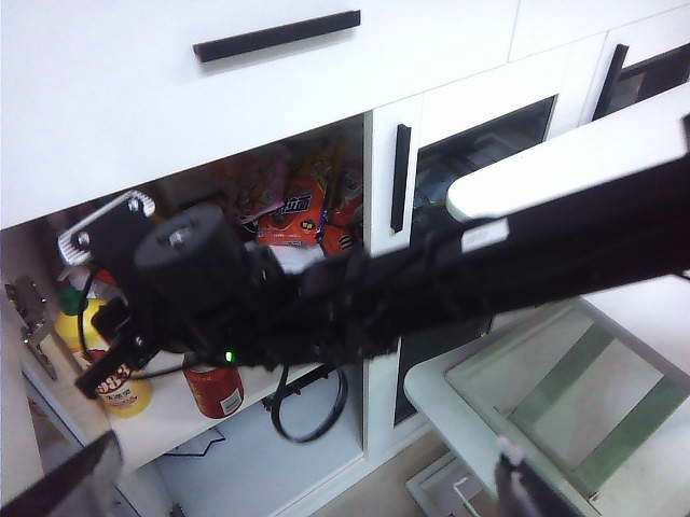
the spot at (65, 447) depth from viewpoint	0.46 m.
the spot at (458, 493) range from camera	1.04 m.
camera proximity the spot at (67, 157) vs the spot at (633, 220)	The spot at (633, 220).
distance camera to the spot at (242, 478)	1.04 m.
the spot at (67, 157) to the spot at (633, 220) straight line	0.38 m.
the spot at (239, 396) z-depth	0.70 m.
